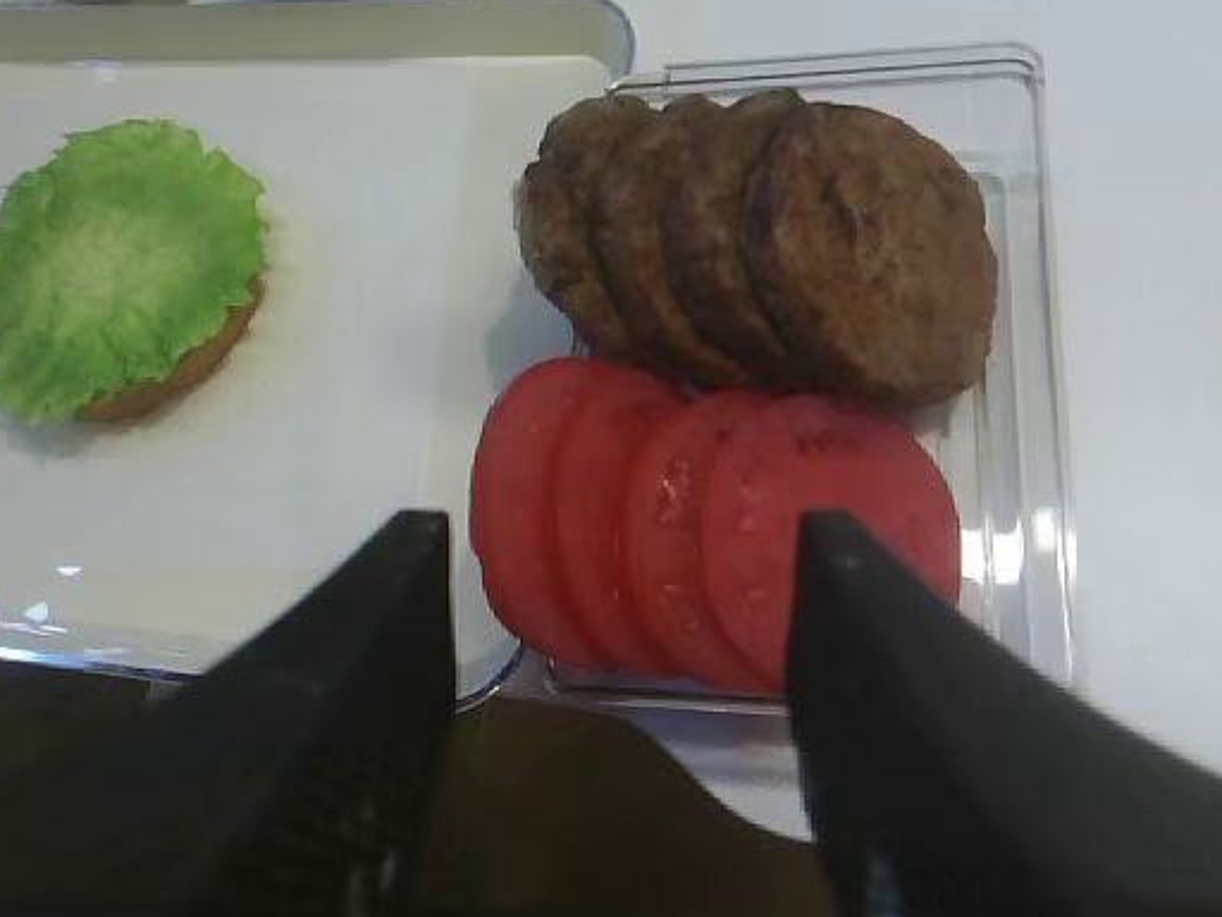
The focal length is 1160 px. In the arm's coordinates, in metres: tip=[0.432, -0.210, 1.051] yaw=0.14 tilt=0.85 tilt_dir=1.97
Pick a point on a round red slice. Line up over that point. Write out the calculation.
Round red slice: pixel (662, 500)
Where the gripper would land: (845, 785)
Offset right in the picture ≈ -0.037 m
Offset up in the picture ≈ 0.067 m
Picture right, in the arm's axes = (cos(yaw), sin(yaw)) = (cos(0.14), sin(0.14)) = (0.990, 0.140)
Picture up, in the arm's axes = (-sin(yaw), cos(yaw)) = (-0.140, 0.990)
Move = offset right · picture right + offset up · picture up = -0.037 · (0.990, 0.140) + 0.067 · (-0.140, 0.990) = (-0.046, 0.061) m
Target = tip + move = (0.432, -0.210) + (-0.046, 0.061) = (0.386, -0.149) m
Distance to move = √((-0.046)² + 0.061²) = 0.076 m
Lined up already (within 0.02 m)? 0.076 ≥ 0.02, so no
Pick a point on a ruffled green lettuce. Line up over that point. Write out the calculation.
Ruffled green lettuce: pixel (122, 251)
Where the gripper would land: (845, 785)
Offset right in the picture ≈ -0.237 m
Offset up in the picture ≈ 0.180 m
Picture right, in the arm's axes = (cos(yaw), sin(yaw)) = (cos(0.14), sin(0.14)) = (0.990, 0.140)
Picture up, in the arm's axes = (-sin(yaw), cos(yaw)) = (-0.140, 0.990)
Move = offset right · picture right + offset up · picture up = -0.237 · (0.990, 0.140) + 0.180 · (-0.140, 0.990) = (-0.260, 0.145) m
Target = tip + move = (0.432, -0.210) + (-0.260, 0.145) = (0.172, -0.065) m
Distance to move = √((-0.260)² + 0.145²) = 0.298 m
Lined up already (within 0.02 m)? 0.298 ≥ 0.02, so no
